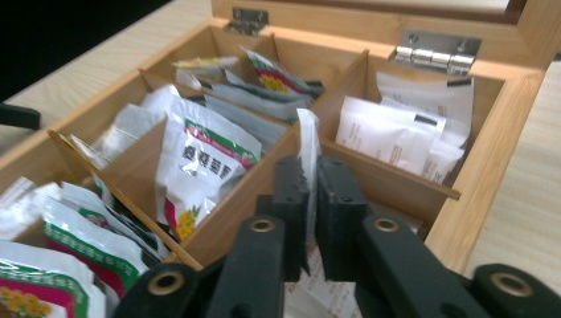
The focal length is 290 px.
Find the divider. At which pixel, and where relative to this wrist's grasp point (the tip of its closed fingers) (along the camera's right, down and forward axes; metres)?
(389,174), offset (0.033, -0.001, -0.002)

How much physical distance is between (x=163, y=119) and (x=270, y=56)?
87 millimetres

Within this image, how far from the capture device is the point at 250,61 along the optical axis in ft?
0.604

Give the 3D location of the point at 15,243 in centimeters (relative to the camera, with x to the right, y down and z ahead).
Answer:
(-10.6, 3.4, 11.4)

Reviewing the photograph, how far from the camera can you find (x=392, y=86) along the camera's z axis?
0.524ft

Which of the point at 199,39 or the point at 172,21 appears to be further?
the point at 172,21

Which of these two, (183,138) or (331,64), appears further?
(331,64)

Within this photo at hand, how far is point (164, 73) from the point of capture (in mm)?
215

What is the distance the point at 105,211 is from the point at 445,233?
12.7 cm

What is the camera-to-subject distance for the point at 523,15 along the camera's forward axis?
0.122 metres

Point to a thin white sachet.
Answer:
(307, 141)

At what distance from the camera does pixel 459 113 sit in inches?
5.69

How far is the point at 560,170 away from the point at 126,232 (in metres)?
0.237

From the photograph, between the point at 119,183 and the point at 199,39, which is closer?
the point at 119,183

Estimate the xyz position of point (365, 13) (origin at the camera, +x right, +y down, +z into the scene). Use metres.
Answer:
(0.049, -0.082, 0.162)

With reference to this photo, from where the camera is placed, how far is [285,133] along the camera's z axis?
0.130 metres

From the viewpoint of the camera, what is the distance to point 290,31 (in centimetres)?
19.5

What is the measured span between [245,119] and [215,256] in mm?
66

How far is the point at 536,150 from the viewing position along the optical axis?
183 mm
